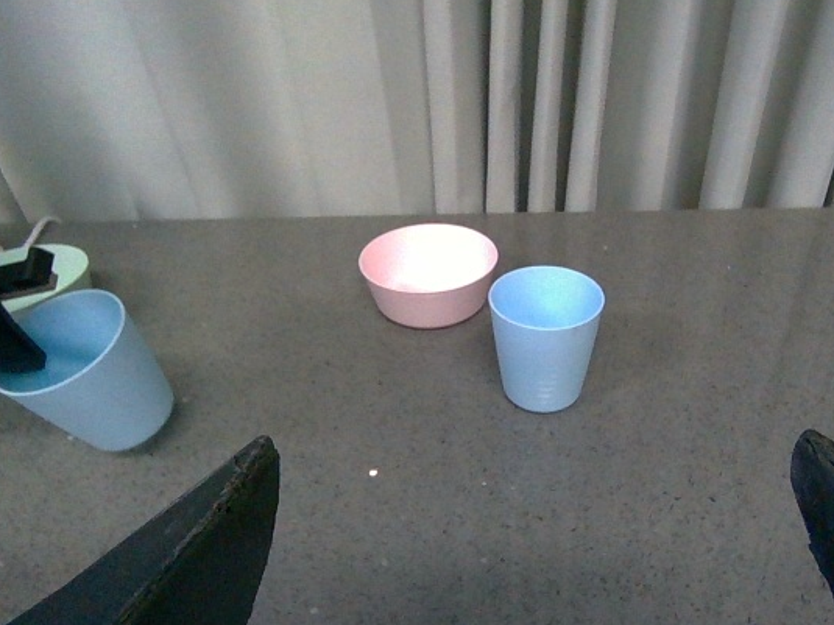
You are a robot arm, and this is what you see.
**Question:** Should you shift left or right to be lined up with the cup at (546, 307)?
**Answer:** Right.

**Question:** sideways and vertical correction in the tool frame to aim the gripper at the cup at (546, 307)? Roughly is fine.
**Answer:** 4cm right and 16cm down.

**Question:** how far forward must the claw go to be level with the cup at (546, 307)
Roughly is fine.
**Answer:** ~32cm.

